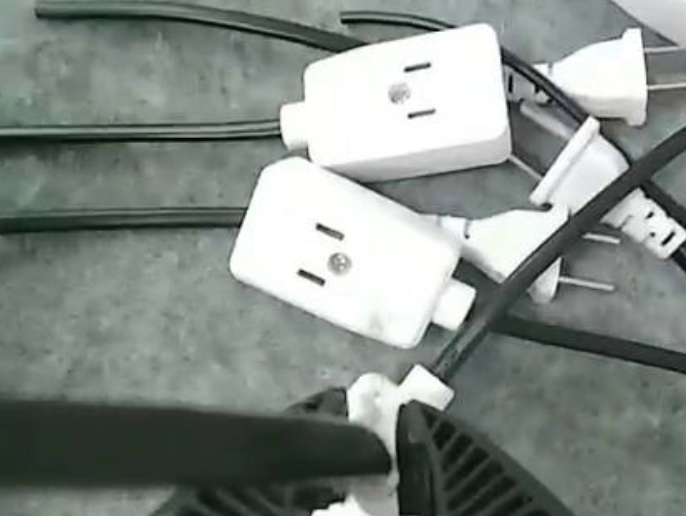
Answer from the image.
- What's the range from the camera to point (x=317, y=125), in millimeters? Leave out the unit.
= 183
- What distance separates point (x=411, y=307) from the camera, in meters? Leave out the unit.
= 0.172
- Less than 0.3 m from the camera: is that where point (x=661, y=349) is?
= yes
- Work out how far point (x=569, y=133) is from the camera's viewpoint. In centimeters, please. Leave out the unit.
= 18.7
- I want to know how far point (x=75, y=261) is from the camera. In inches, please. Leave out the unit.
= 8.0
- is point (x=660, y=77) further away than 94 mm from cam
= yes
